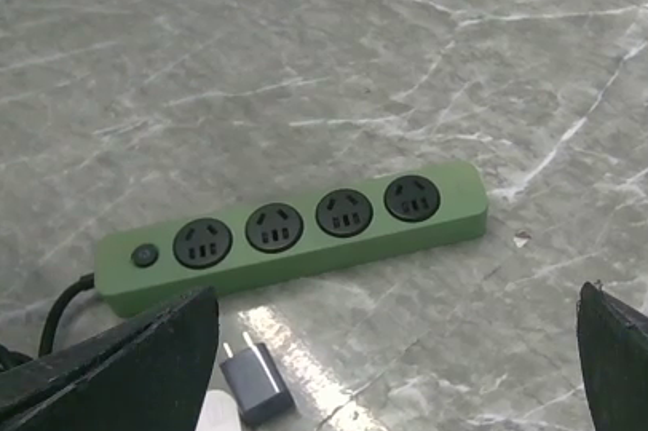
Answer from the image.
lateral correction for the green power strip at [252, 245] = left
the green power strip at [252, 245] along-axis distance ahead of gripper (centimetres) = 15.7
